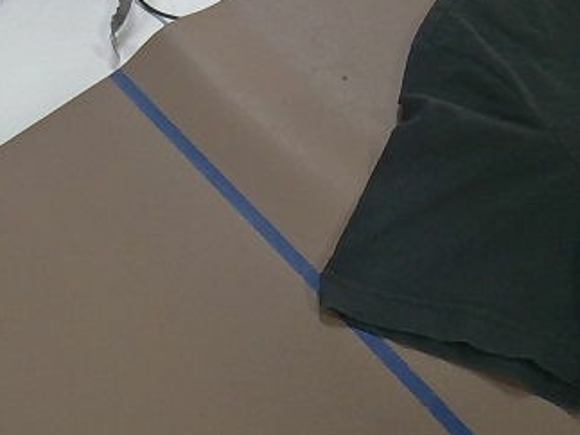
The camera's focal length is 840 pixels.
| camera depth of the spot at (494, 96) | 59cm. |
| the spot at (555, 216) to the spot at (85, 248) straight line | 30cm. |
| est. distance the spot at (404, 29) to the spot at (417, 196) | 14cm. |
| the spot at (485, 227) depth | 54cm. |
